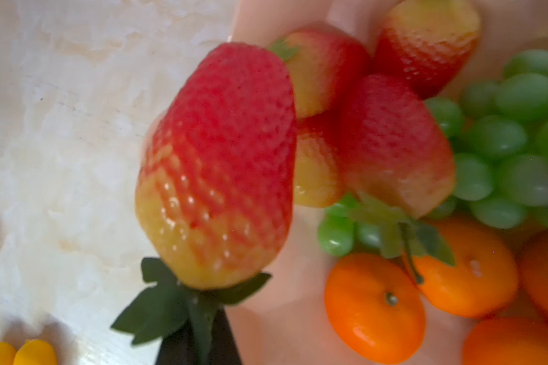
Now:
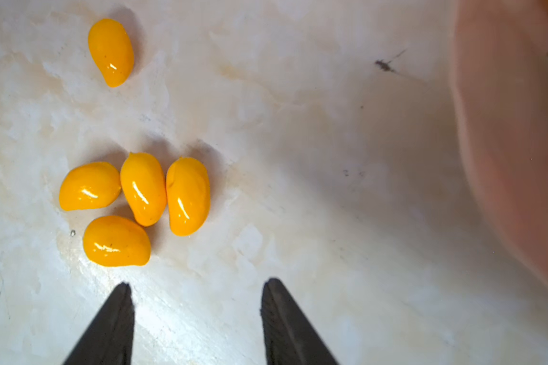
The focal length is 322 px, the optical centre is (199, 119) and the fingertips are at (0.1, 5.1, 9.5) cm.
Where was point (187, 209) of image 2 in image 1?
out of view
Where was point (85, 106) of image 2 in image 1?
out of view
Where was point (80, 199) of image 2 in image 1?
out of view
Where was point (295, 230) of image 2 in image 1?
out of view
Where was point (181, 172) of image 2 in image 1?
[19, 364]
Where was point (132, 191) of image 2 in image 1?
out of view
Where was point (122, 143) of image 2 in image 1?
out of view
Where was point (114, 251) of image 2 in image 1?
out of view
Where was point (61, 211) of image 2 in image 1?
out of view
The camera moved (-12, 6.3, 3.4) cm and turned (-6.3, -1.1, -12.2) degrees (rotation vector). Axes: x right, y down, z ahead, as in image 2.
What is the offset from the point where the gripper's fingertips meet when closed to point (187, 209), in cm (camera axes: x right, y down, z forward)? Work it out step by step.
In image 1: out of view, so can't triangulate
Depth by eye ≈ 17.2 cm
Right of the camera ≈ -0.6 cm
Down from the camera ≈ 4.5 cm
From the fingertips = (right, down, depth) − fingertips = (-0.6, 4.5, 17.2) − (0.1, 5.1, 9.5) = (-0.7, -0.6, 7.7) cm
Between the fingers? no
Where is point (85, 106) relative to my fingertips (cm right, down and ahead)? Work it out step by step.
In image 1: out of view, so can't triangulate
Depth by eye ≈ 21.6 cm
Right of the camera = (x − centre x) × depth ÷ focal length = (85 − 199) × 21.6 ÷ 322 = -7.6 cm
Down from the camera = (y − centre y) × depth ÷ focal length = (106 − 119) × 21.6 ÷ 322 = -0.9 cm
From the fingertips = (right, down, depth) − fingertips = (-7.6, -0.9, 21.6) − (0.1, 5.1, 9.5) = (-7.7, -6.0, 12.1) cm
Between the fingers? no
